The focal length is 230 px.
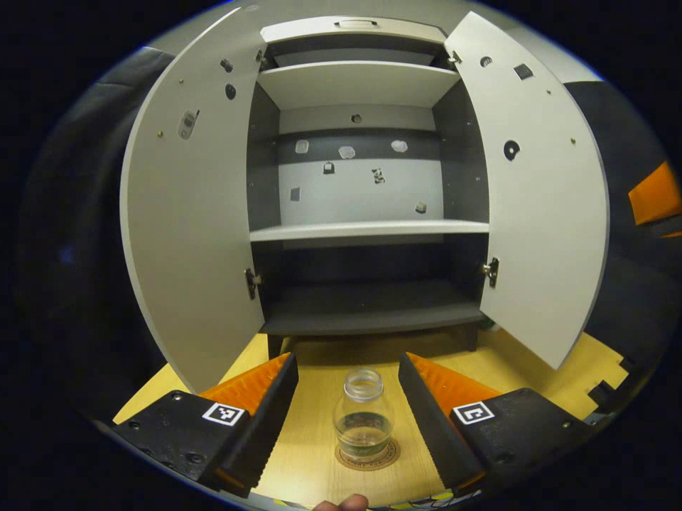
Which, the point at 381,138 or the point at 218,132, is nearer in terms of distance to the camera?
the point at 218,132

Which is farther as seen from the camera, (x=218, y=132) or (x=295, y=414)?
(x=295, y=414)

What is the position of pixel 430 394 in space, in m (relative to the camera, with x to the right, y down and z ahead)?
(0.043, 0.078, 0.085)

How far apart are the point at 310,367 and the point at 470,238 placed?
0.477 m

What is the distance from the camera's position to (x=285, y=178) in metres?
0.612

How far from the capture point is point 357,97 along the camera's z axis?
51.7cm

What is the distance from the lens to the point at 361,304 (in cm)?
47.3

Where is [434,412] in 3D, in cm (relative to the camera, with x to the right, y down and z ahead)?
(4.0, 7.7, 6.9)

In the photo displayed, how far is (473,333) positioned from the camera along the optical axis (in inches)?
16.51

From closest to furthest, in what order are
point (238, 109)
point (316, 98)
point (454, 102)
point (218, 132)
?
1. point (218, 132)
2. point (238, 109)
3. point (454, 102)
4. point (316, 98)

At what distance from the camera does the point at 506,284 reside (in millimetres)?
312

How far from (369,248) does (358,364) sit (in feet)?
1.116

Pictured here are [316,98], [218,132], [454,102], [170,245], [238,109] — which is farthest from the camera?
[316,98]

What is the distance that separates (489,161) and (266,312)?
0.559 meters

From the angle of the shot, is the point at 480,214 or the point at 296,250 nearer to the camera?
the point at 480,214

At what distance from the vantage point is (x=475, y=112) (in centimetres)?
32.4

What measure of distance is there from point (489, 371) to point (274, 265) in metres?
0.556

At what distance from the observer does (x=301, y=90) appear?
45.3cm

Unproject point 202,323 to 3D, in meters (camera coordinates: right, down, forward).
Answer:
(-0.165, 0.091, 0.223)

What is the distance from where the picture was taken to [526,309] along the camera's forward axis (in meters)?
0.252

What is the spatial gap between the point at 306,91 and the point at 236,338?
677 millimetres

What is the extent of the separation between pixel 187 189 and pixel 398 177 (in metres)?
0.554

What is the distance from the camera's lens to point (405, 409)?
0.294 meters
